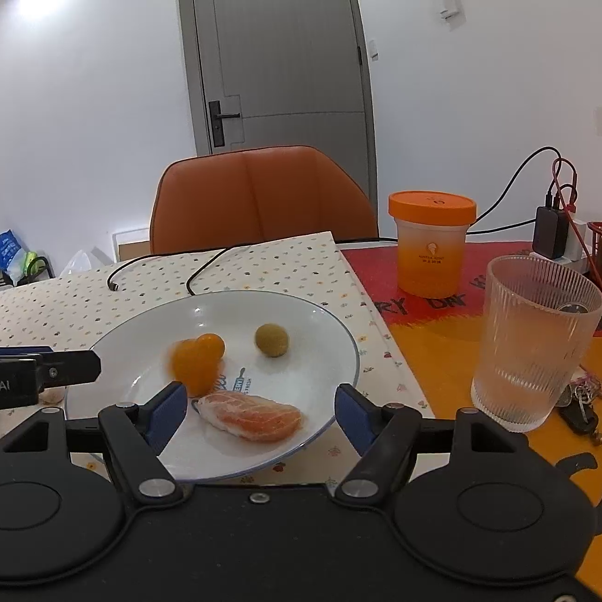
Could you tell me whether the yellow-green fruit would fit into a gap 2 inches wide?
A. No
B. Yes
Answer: B. Yes
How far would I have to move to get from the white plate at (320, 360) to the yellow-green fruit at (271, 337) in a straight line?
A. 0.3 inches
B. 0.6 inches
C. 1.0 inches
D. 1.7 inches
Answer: D. 1.7 inches
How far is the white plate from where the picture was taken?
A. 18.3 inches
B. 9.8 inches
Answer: B. 9.8 inches
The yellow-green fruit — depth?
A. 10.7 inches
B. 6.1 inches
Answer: A. 10.7 inches
